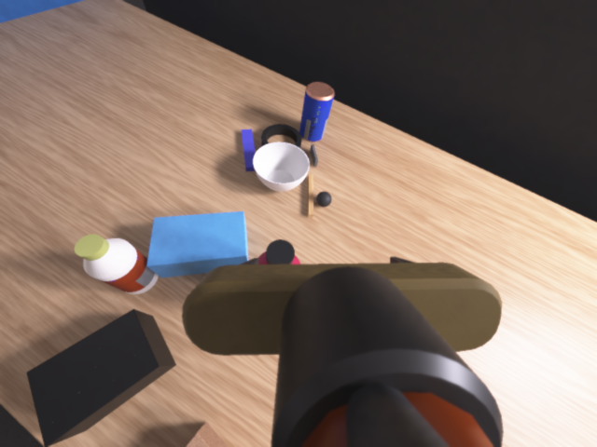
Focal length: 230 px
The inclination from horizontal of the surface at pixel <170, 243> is 0 degrees.
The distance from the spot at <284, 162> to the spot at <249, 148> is 9 centimetres.
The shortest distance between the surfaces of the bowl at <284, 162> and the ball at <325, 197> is 4 centimetres.
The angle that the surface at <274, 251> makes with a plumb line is 90 degrees.
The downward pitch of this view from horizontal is 60 degrees.
